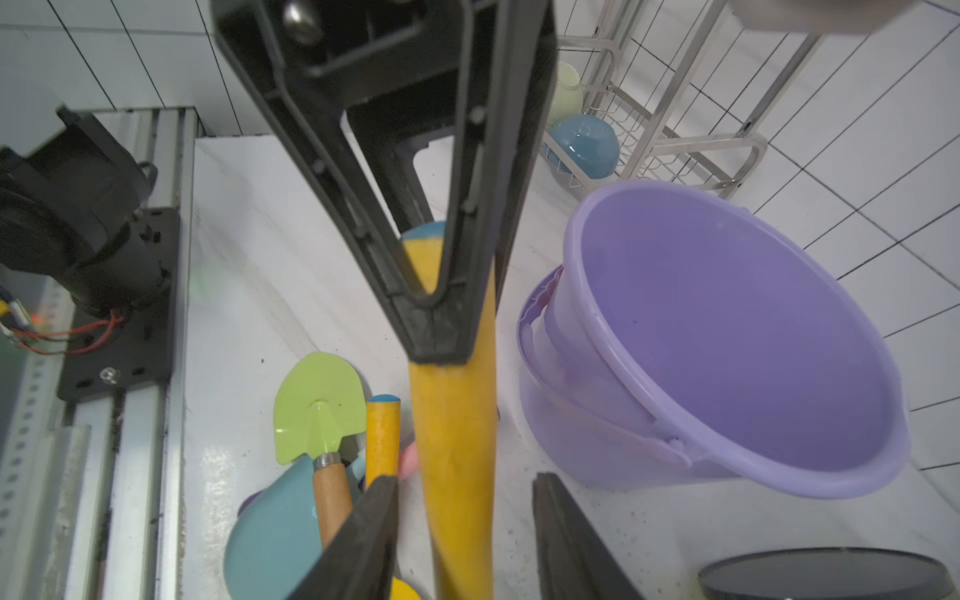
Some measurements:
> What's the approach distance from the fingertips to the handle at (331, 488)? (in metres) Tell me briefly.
Approx. 0.091 m.
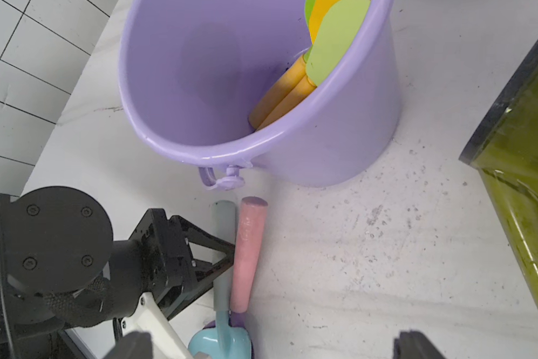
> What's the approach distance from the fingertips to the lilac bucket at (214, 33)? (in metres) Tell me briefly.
Approx. 0.293 m.
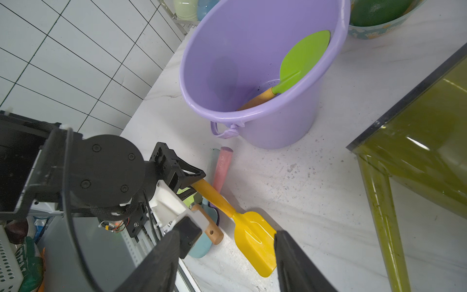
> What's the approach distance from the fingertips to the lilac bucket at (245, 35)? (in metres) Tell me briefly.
Approx. 0.274 m.
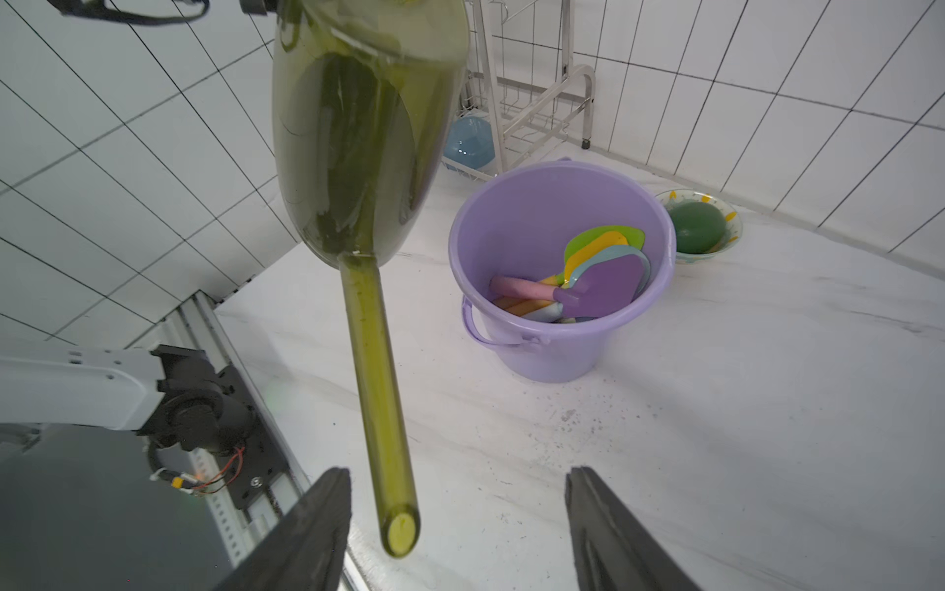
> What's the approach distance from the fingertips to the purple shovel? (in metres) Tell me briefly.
Approx. 0.253 m.
